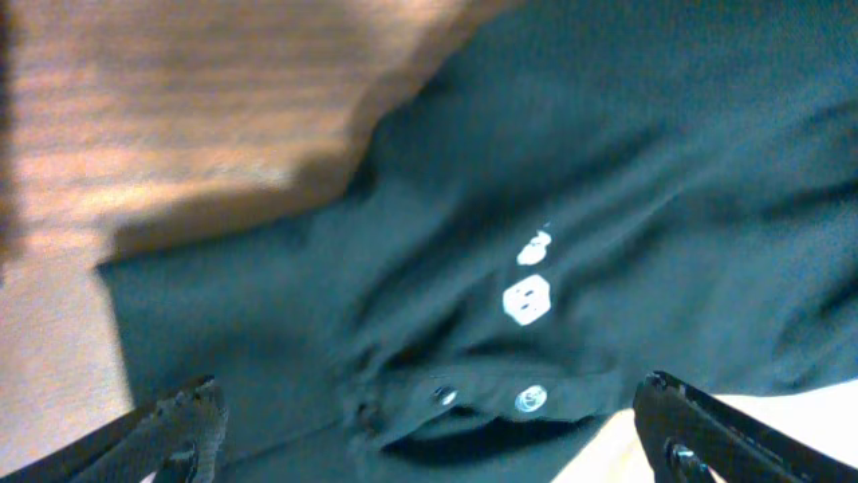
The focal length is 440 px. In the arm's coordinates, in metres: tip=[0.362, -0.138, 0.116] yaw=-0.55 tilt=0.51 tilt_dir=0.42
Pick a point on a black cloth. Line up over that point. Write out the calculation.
Black cloth: pixel (630, 129)
Spot straight below the gripper: (357, 305)
Error right in the picture ≈ 0.147 m
Error up in the picture ≈ 0.090 m
Picture right, in the arm's axes = (cos(yaw), sin(yaw)) = (cos(-0.55), sin(-0.55)) = (0.853, -0.523)
Picture up, in the arm's axes = (-sin(yaw), cos(yaw)) = (0.523, 0.853)
Move = error right × picture right + error up × picture up = 0.147 × (0.853, -0.523) + 0.090 × (0.523, 0.853) = (0.172, 0.000) m
Target = tip + move = (0.362, -0.138) + (0.172, 0.000) = (0.534, -0.138) m
Distance to move = √(0.172² + 0.000²) = 0.172 m
Lined up before the move (within 0.02 m)? 0.172 ≥ 0.02, so no
